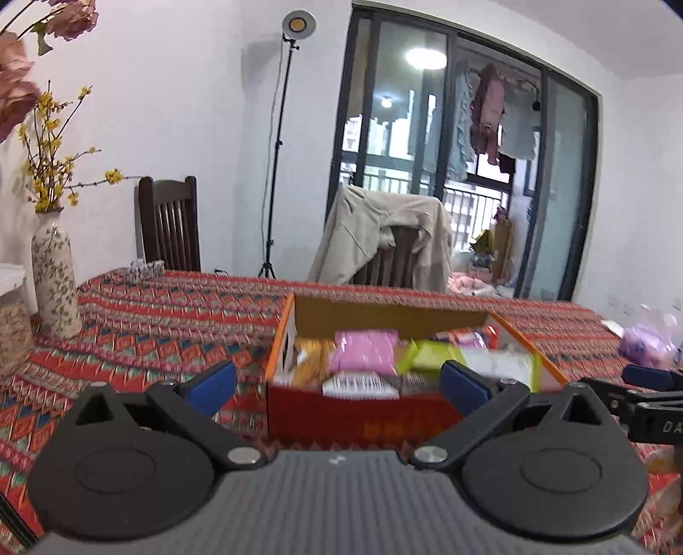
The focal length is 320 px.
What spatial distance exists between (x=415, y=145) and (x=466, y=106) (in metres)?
0.880

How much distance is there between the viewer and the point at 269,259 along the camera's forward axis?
1.887 m

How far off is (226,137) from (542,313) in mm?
1596

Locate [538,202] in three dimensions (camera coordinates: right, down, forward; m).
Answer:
(1.609, -0.658, 2.149)

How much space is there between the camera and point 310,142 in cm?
181.1

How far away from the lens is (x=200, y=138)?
1145mm

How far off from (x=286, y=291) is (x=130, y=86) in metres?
0.680

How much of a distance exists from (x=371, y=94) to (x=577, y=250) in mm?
2199

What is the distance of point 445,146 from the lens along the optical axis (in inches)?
79.18

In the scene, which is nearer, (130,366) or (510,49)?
(130,366)

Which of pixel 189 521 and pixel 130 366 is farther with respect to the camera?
pixel 130 366

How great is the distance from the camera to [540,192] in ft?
6.965

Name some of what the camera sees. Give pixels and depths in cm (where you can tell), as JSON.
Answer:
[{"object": "open red-and-orange cardboard box", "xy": [363, 416], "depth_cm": 26.4}, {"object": "patterned vase", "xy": [56, 284]}, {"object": "lime-green packet", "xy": [429, 357], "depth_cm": 31.6}, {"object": "purple bag", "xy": [651, 342]}, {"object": "lamp stand", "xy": [273, 171], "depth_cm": 165.6}, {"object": "beige jacket", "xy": [380, 235], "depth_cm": 127.0}]

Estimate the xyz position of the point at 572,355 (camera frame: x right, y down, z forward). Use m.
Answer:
(0.458, 0.140, 0.492)

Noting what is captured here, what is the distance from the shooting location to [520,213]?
11.380ft

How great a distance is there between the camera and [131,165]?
682 mm

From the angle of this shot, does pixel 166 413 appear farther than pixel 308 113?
No

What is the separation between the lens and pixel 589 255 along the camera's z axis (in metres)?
2.218
